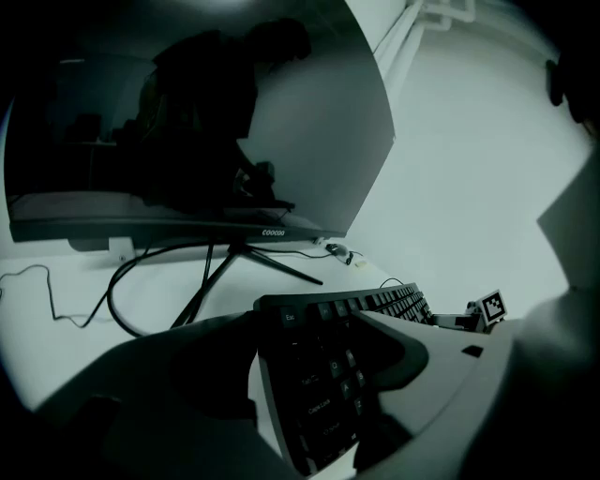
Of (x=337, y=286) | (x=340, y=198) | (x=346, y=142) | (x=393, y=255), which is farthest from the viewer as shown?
(x=393, y=255)

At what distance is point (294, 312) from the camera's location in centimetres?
10.2

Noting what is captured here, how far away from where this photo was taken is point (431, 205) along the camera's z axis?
0.574 meters

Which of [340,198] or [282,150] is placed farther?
[340,198]

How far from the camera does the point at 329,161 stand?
213mm

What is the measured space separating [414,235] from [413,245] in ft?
0.166

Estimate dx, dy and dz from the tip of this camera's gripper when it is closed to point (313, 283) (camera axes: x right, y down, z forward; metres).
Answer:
(0.021, 0.052, 0.232)

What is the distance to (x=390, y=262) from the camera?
0.725m

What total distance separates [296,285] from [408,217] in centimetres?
71.2

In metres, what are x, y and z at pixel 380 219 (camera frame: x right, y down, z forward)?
(0.444, -0.121, 0.742)

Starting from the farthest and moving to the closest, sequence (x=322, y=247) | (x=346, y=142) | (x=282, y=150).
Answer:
(x=322, y=247) > (x=346, y=142) > (x=282, y=150)

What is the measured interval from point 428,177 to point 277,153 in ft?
2.772

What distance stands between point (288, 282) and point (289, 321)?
0.687 feet

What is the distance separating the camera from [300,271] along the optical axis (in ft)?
1.180

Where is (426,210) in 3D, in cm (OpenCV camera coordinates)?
(64.9, -16.1, 59.4)

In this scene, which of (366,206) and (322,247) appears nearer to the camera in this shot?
(322,247)

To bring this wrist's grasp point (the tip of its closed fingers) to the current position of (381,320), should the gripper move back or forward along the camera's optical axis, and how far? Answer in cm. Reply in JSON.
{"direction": "back", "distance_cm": 2.5}

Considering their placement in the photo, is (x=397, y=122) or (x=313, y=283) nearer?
(x=313, y=283)

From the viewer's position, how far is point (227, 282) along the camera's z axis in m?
0.225

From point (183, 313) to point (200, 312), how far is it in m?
0.025

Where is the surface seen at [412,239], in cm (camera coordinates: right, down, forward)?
(59.5, -0.9, 64.8)

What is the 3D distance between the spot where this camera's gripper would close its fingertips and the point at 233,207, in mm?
130

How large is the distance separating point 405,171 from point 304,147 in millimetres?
776

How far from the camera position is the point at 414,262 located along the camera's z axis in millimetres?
647

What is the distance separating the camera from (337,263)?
0.522 meters

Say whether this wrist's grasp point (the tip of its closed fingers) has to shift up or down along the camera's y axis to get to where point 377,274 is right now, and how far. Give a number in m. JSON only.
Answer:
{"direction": "down", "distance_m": 0.108}

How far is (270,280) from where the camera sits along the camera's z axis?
0.925 feet
